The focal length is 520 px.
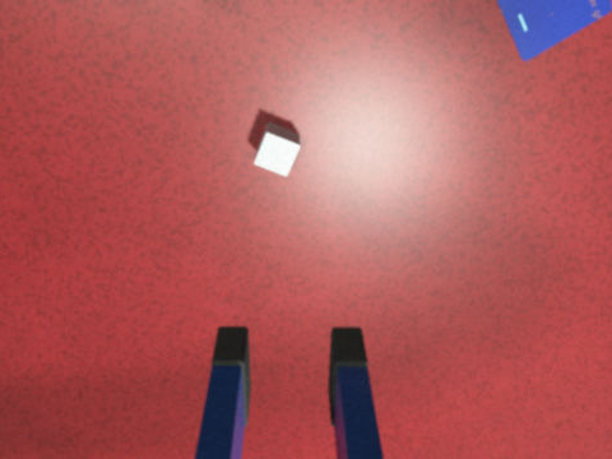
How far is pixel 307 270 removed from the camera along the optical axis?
15.28 inches

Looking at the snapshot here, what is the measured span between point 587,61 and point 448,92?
0.083 meters

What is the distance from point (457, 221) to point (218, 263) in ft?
0.576

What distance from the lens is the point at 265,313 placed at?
40.7 cm

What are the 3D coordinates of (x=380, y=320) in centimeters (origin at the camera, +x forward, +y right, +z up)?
(41.3, 5.9, -7.3)

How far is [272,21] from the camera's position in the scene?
30.1 centimetres

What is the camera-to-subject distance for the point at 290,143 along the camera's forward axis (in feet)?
1.033

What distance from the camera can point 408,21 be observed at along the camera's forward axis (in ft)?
0.994

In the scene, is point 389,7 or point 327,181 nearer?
point 389,7

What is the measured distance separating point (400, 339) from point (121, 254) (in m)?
0.230

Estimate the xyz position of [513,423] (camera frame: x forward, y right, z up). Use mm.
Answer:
(476, 188, -177)

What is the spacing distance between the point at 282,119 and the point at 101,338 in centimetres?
23.7

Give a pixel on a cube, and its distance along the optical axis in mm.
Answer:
(277, 148), 316 mm

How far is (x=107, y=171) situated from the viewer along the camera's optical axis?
1.129 feet

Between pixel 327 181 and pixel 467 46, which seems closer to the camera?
pixel 467 46

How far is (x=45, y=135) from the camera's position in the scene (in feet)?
1.085

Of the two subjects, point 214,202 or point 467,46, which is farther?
point 214,202

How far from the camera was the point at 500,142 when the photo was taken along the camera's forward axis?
342mm
